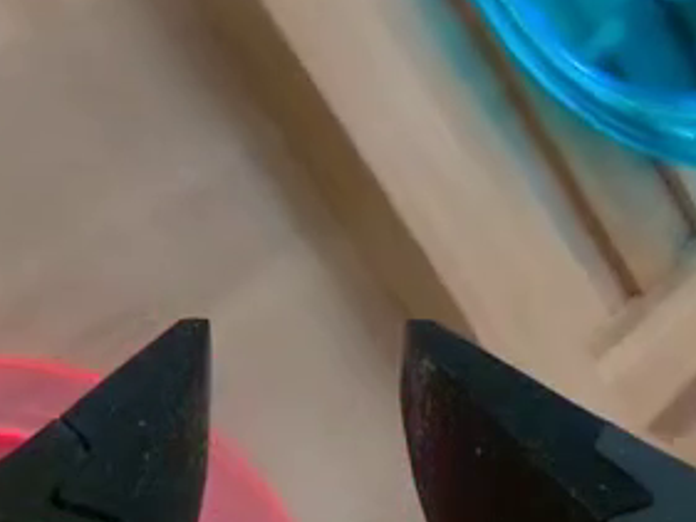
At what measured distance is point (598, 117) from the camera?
20.4 centimetres

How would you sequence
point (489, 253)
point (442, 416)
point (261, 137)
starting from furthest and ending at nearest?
point (489, 253) → point (261, 137) → point (442, 416)

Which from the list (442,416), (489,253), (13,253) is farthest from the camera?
(489,253)

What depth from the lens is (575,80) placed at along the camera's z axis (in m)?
0.199

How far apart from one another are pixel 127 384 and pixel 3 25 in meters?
0.113

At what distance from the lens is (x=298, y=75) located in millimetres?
178

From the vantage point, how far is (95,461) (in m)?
0.065

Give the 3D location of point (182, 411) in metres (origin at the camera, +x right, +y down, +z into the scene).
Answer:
(-0.016, 0.014, 0.077)

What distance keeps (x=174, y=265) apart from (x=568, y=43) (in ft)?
0.370

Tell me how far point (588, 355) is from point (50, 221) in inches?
5.57

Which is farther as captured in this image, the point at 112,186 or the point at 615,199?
the point at 615,199

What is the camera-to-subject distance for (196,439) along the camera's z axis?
85 mm

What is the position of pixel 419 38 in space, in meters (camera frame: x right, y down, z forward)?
(0.017, -0.054, 0.197)

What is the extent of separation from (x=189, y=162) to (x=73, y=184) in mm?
26

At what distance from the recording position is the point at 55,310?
0.546 feet

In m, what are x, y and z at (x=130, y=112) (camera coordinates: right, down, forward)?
(-0.048, -0.033, 0.171)

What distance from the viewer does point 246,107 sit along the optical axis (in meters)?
0.181

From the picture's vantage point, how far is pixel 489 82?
0.206m

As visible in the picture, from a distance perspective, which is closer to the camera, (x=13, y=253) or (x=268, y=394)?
(x=13, y=253)

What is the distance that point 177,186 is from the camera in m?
0.176

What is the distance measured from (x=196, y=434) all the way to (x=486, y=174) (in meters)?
0.137

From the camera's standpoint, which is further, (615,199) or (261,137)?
(615,199)

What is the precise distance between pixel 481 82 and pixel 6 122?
0.115 m
